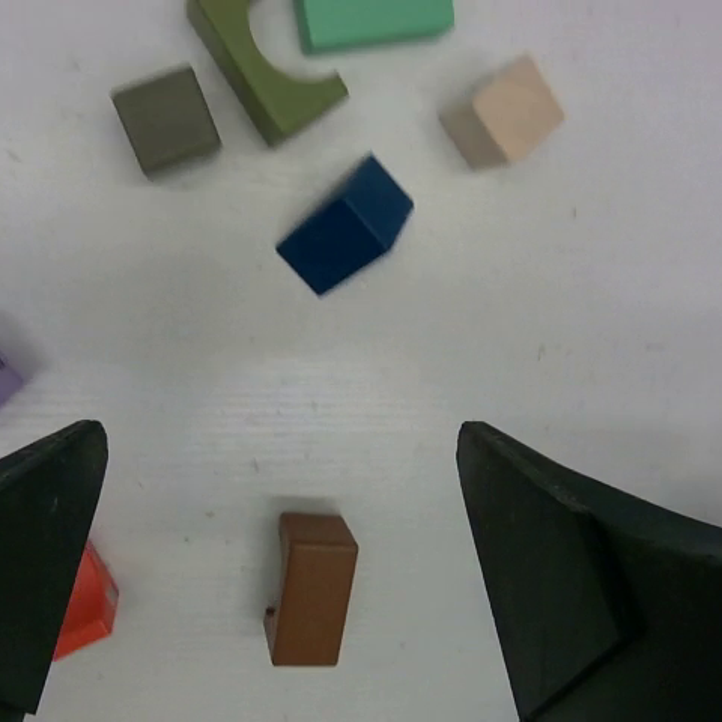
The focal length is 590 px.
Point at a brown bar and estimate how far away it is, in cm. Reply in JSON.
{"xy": [313, 588], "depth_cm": 24.6}
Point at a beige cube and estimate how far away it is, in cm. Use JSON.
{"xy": [501, 112], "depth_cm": 22.1}
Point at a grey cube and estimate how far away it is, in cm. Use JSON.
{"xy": [166, 119], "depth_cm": 19.9}
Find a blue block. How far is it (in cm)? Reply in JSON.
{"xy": [345, 226], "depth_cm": 22.3}
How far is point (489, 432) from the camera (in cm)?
13.1
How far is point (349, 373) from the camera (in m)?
0.26
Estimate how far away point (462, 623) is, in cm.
29.9
